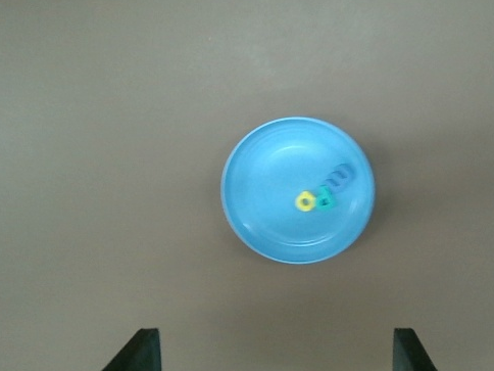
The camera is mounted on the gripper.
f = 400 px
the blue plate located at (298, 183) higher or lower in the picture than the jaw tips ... higher
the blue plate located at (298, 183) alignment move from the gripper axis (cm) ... right: 0.3; up: 3.5
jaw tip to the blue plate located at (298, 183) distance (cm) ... 37.8
